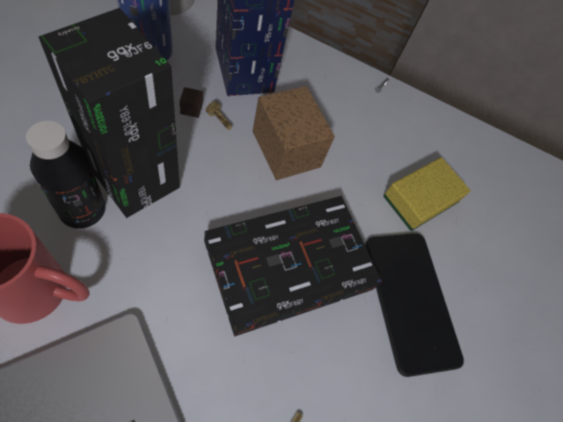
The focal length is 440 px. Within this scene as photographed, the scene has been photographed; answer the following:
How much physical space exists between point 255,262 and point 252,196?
0.099 metres

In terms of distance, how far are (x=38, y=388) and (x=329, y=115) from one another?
452 millimetres

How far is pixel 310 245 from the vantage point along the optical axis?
474 mm

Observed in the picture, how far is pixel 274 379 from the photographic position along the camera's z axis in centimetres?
43.5

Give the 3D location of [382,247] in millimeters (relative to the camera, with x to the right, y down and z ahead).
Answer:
(116, 42, 513)

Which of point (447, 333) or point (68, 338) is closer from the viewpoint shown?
point (68, 338)

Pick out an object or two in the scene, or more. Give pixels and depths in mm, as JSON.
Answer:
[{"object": "box", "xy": [288, 263], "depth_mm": 461}, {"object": "sponge", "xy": [426, 193], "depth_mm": 529}]

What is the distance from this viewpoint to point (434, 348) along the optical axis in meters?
0.467

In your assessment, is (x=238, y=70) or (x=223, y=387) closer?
(x=223, y=387)

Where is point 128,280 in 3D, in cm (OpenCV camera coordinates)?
(-15.7, 7.1, 45.6)

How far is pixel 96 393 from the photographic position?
39.3 cm

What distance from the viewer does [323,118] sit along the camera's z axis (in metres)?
0.511

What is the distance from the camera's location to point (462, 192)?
1.769 ft

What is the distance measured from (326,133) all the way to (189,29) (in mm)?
283

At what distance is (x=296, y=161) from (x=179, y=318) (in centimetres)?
21.7

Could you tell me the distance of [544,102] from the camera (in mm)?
1430

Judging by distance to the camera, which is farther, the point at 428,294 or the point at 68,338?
the point at 428,294

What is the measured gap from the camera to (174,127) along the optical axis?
415mm
